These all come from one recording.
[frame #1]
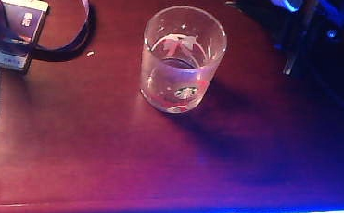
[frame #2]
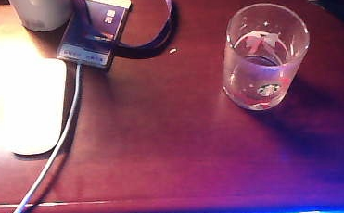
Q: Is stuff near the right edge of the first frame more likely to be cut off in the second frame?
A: Yes.
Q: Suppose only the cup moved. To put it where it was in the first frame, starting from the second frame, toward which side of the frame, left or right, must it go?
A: Left.
